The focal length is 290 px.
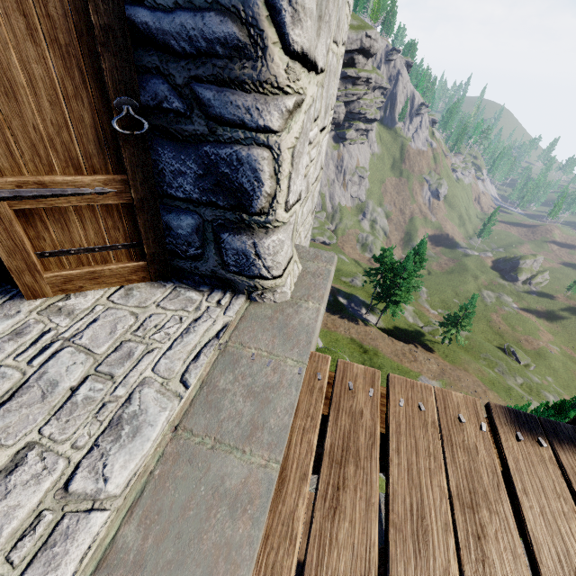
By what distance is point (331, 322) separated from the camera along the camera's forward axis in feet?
138

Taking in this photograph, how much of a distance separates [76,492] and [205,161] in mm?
1511

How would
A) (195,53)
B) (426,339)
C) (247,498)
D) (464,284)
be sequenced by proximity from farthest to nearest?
1. (464,284)
2. (426,339)
3. (195,53)
4. (247,498)

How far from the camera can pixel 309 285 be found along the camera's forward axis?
7.28 feet

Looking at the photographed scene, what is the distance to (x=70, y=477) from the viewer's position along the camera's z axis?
3.58 ft

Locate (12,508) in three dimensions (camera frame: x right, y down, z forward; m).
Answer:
(-0.96, 0.77, 1.00)

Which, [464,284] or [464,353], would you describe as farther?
[464,284]

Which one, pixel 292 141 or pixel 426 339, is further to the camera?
pixel 426 339

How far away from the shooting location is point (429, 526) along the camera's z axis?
3.71 ft

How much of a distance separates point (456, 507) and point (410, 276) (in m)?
41.3

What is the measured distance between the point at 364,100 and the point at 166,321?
89.5 metres

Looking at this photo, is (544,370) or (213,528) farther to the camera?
(544,370)

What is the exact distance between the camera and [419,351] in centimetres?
4241

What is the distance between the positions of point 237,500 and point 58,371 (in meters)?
1.07

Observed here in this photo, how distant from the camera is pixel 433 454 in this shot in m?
1.35

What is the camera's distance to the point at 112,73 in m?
1.28

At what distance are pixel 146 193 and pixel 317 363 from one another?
138 cm

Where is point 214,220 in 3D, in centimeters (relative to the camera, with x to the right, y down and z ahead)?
(-43, -39, 169)

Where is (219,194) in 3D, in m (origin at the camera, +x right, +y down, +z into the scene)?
(-0.38, -0.51, 1.58)

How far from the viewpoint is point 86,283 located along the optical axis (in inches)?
71.8

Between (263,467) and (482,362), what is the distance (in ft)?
189

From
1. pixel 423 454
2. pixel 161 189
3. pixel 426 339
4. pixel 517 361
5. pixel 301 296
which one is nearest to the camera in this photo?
pixel 423 454

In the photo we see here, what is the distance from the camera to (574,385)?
49.2 meters
